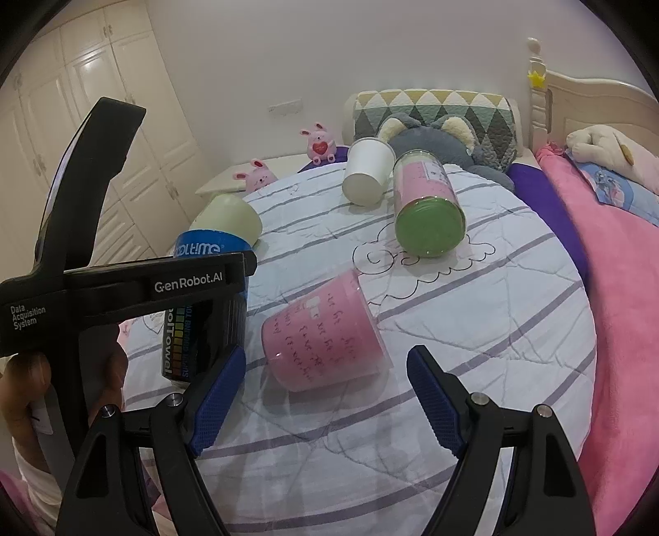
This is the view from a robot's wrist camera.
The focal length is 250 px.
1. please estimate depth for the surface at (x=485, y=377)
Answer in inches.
Approx. 5.3 inches.
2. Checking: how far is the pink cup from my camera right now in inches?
Approx. 5.3 inches.
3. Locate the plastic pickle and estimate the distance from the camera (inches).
I'd need a view that shows the plastic pickle, and this one doesn't.
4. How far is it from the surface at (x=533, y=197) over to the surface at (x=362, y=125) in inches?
Approx. 28.0 inches.
